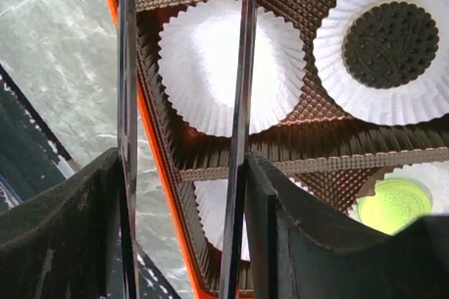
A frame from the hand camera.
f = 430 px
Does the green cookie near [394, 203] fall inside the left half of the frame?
No.
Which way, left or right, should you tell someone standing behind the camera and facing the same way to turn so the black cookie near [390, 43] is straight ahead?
Right.
